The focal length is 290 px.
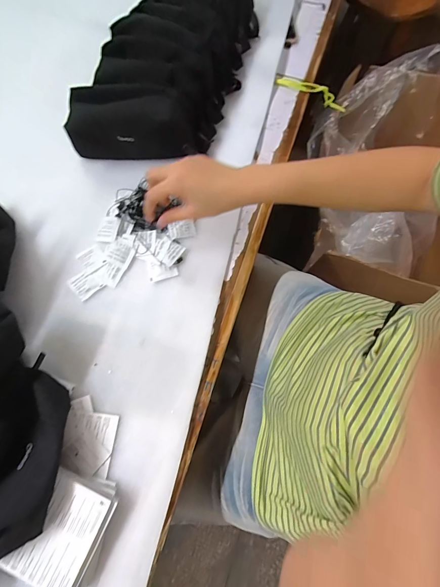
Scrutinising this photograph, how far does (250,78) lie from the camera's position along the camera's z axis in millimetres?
539

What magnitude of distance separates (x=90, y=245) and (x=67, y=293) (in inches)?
3.17

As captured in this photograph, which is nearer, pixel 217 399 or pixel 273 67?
pixel 273 67

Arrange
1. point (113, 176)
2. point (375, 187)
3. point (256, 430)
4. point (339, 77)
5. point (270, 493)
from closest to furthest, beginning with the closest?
point (375, 187)
point (270, 493)
point (256, 430)
point (113, 176)
point (339, 77)

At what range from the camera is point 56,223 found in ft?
1.516

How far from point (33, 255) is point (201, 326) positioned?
0.937 feet

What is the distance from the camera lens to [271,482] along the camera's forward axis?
15.28 inches

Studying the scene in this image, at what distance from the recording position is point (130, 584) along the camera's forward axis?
0.326 m

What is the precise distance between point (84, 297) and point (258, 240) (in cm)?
27.7

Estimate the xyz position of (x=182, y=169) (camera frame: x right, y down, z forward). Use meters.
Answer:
(-0.045, -0.147, 0.342)

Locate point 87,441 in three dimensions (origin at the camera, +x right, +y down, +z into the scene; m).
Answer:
(-0.167, 0.187, 0.365)

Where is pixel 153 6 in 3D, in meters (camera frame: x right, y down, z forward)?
(-0.108, -0.467, 0.470)

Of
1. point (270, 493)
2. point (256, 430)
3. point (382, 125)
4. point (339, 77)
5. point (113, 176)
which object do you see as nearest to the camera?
point (270, 493)

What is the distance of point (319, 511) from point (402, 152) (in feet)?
1.397

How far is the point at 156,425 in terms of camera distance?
1.211 ft

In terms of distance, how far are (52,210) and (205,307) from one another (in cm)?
30.2

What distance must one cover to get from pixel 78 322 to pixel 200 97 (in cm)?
40.1

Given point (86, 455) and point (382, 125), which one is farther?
point (382, 125)

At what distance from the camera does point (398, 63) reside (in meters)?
0.731

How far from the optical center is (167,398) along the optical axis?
0.383m

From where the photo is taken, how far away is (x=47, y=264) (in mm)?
444

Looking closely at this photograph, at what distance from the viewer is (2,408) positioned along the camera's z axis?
330 millimetres

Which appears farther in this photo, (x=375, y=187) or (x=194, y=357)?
(x=194, y=357)
